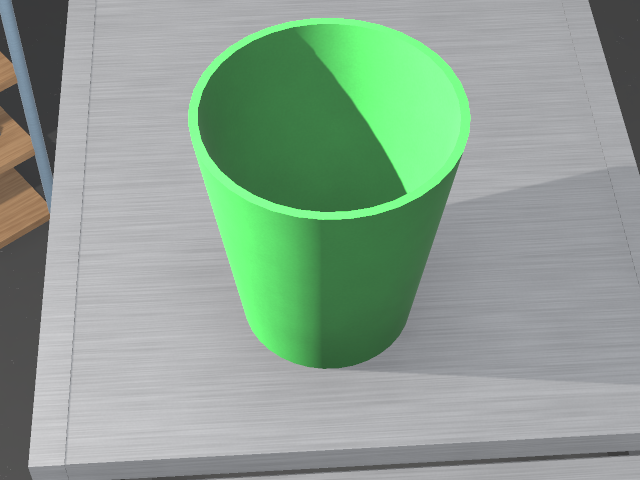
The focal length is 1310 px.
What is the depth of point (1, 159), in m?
2.275
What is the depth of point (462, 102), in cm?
41.9
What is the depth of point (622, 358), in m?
0.477
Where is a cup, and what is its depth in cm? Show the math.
Location: (328, 153)
Opposite edges: (256, 336), (361, 21)
Apparent size = √((361 - 256)² + (336 - 21)²) = 332 px
Physical size ≈ 12.0 cm
Distance from the camera = focal length × physical size / apparent size = 1310 × 12.0 / 332 = 47.3 cm
